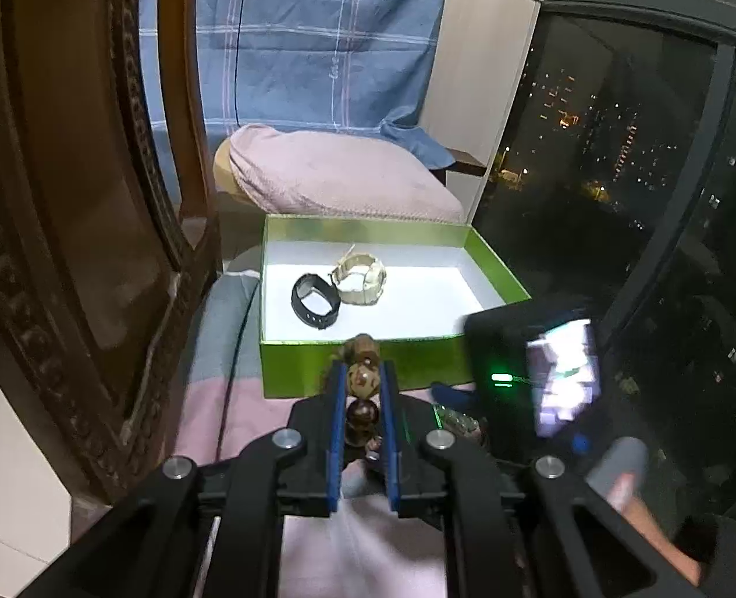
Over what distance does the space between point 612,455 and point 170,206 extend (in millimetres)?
312

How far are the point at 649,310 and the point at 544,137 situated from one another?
26.27 inches

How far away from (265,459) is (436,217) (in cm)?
45.9

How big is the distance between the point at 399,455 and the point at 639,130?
0.99 meters

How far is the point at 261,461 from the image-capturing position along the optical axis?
0.07 m

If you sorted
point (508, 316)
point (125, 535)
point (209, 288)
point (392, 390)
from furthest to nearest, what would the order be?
point (209, 288), point (508, 316), point (392, 390), point (125, 535)

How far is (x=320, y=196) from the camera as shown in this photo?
45.2cm

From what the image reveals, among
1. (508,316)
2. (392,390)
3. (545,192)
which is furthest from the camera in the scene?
(545,192)

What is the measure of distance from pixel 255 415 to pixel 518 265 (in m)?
1.10

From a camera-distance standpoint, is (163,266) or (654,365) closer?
(163,266)

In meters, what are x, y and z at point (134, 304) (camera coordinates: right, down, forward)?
(-0.135, 0.005, 0.176)

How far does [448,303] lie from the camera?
0.44 meters

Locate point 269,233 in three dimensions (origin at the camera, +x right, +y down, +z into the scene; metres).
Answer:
(-0.116, -0.077, 0.408)

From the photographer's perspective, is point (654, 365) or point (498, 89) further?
point (498, 89)

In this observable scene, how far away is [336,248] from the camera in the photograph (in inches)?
17.34

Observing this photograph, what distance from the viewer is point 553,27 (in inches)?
32.90

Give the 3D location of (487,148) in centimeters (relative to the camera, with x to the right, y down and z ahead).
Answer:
(44.0, -54.4, 117.4)

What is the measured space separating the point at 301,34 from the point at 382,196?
69.1 centimetres

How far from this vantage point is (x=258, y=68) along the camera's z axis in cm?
79.9

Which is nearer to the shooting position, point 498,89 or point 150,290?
point 150,290

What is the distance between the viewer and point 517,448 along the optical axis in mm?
121

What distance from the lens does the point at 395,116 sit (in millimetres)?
975

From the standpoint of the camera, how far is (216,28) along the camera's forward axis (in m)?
0.69
